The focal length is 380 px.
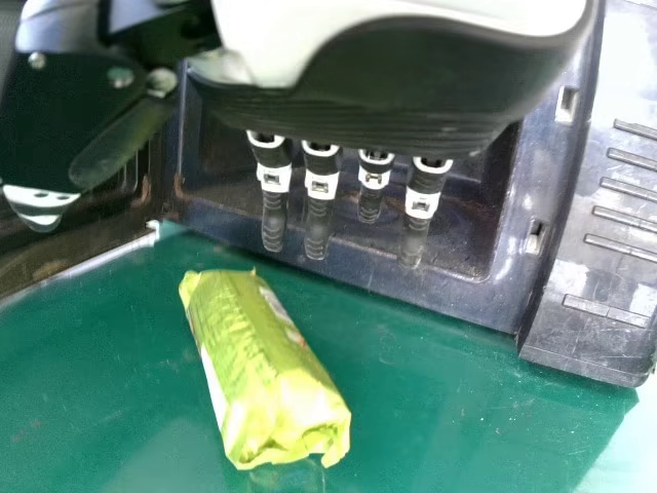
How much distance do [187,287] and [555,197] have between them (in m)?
0.220

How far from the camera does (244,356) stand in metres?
0.141

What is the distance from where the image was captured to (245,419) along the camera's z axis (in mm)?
124

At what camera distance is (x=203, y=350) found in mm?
157

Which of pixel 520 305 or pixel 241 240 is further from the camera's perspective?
pixel 241 240

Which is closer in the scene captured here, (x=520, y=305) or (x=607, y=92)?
(x=607, y=92)

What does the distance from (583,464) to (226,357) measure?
0.586ft

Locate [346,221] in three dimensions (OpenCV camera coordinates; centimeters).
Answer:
(0.3, -0.1, 28.9)

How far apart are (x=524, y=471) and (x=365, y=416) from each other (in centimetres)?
8.2

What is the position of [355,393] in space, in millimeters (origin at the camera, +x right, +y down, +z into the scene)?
(7, 89, 182)

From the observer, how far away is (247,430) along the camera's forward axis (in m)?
0.123

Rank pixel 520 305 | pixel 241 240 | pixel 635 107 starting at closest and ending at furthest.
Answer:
pixel 635 107
pixel 520 305
pixel 241 240

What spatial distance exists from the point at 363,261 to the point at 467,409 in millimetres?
127

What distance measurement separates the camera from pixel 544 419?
16.6 centimetres

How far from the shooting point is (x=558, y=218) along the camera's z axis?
0.640ft

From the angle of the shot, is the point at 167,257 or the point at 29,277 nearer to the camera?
the point at 29,277

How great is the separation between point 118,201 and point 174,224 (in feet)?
0.217

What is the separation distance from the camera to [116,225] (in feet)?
0.928

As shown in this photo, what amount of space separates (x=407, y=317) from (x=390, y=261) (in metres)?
0.041

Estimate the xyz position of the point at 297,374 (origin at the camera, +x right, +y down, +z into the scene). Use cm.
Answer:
(-1.7, 5.8, 13.5)

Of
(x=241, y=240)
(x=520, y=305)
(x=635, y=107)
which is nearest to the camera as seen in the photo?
(x=635, y=107)

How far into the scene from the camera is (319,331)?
0.757 feet

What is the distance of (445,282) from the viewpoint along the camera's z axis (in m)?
0.244
